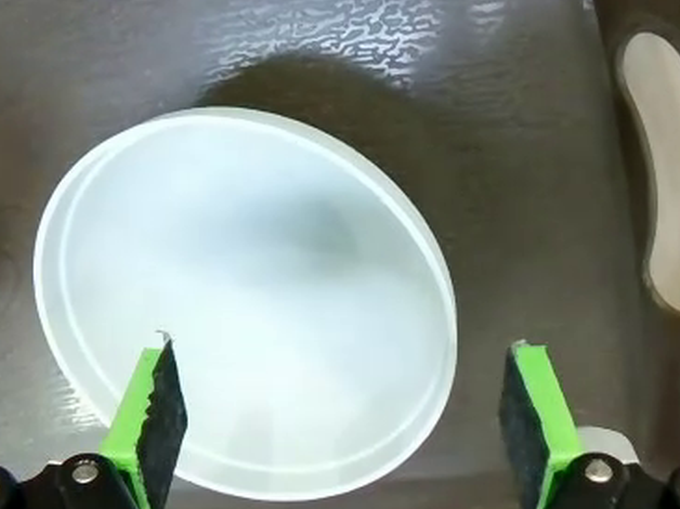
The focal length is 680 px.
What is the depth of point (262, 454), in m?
0.19
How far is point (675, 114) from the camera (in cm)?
17.7
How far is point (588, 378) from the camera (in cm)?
21.0
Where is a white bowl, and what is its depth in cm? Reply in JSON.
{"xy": [242, 301], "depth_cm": 21.5}
